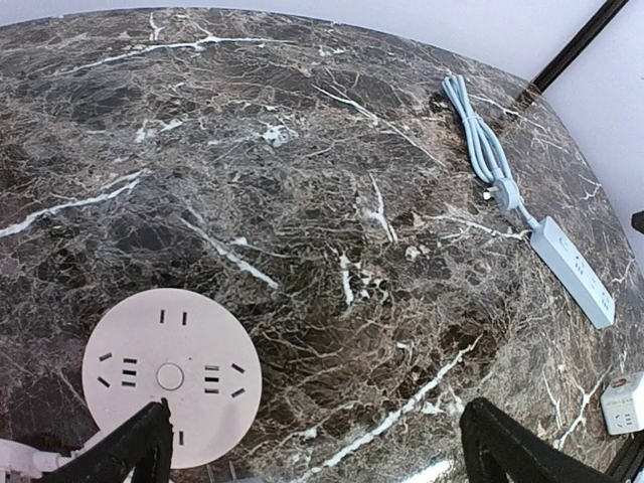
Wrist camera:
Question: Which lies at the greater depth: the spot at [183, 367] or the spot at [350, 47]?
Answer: spot at [350, 47]

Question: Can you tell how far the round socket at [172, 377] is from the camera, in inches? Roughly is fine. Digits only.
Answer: 6

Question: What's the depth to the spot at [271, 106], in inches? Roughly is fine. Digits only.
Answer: 12

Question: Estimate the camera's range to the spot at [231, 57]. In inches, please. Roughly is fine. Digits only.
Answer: 13

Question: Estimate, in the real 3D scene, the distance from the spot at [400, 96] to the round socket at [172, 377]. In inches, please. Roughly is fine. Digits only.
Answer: 15

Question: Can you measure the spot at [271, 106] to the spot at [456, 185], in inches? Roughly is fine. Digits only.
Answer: 8

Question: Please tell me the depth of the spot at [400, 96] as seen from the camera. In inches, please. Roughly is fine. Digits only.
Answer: 16

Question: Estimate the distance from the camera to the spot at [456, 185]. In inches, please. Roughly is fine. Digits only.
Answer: 14

